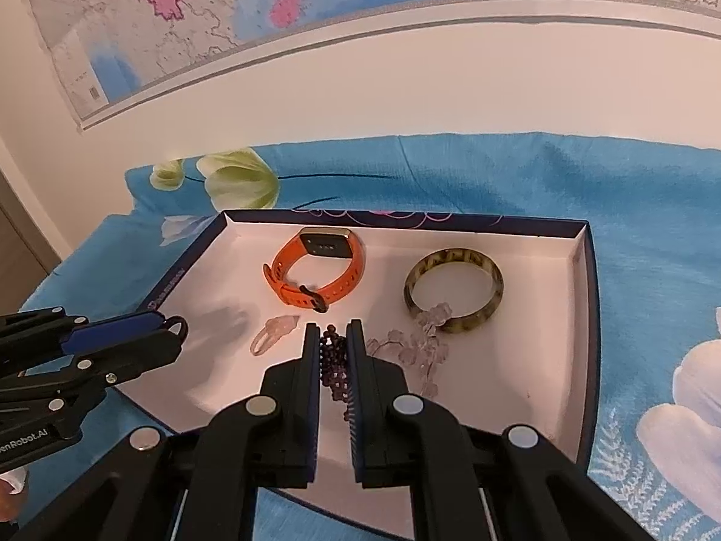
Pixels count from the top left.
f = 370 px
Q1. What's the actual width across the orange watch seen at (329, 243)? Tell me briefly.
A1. 6.7 centimetres, roughly.

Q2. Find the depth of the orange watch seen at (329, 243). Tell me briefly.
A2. Maybe 27.1 centimetres.

